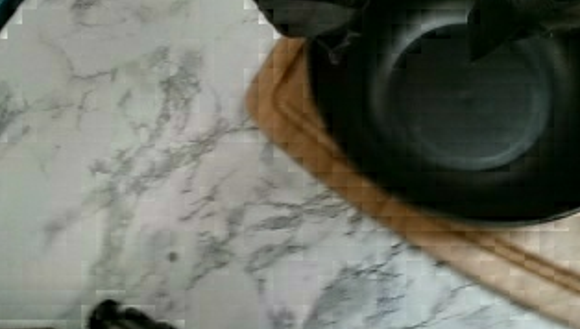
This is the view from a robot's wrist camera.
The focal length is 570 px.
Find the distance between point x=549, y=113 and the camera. Around 0.313 meters.
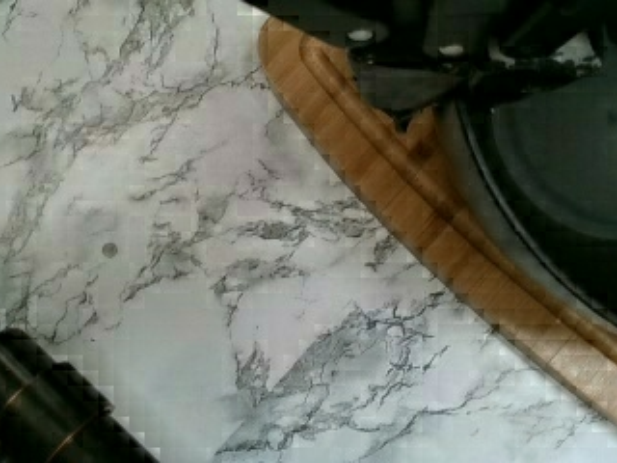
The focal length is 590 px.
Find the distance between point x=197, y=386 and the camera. Around 0.241 meters.
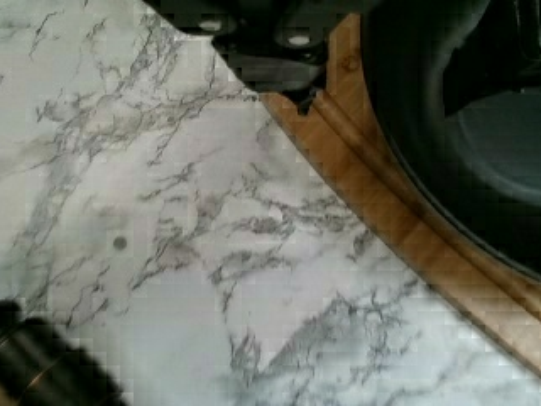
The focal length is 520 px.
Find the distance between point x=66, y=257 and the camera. Around 0.253 meters.
